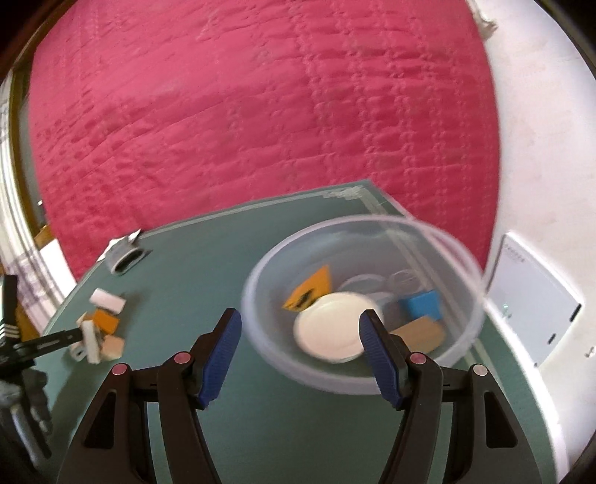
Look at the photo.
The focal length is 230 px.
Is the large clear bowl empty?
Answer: No, it holds several things.
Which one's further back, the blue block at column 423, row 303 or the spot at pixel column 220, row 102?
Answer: spot at pixel column 220, row 102
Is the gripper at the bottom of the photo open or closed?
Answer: It is open.
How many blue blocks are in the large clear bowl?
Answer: There is one blue block in the bowl.
